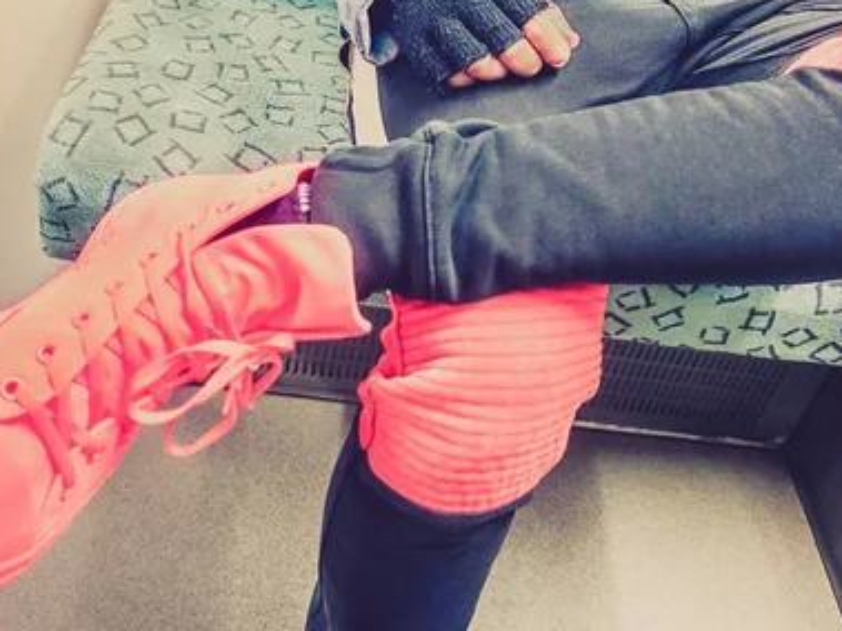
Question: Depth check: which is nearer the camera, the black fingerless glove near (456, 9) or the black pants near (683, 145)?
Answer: the black pants

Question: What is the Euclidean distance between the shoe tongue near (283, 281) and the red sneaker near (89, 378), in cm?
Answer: 10.9 cm

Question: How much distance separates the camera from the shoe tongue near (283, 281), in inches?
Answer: 25.0 in

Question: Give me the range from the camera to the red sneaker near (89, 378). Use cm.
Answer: 62.8 cm

